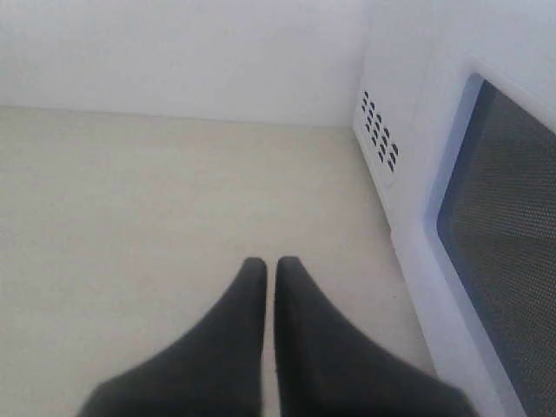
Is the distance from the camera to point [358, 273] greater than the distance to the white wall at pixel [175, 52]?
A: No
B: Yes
A
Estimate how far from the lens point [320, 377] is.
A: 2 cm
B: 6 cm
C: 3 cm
B
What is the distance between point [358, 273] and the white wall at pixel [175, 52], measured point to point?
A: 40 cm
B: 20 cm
A
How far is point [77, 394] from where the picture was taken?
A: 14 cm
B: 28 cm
B
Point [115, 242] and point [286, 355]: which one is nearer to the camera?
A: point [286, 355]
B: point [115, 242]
A
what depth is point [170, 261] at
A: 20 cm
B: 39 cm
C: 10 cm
B
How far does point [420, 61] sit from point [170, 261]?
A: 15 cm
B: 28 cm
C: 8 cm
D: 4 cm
B
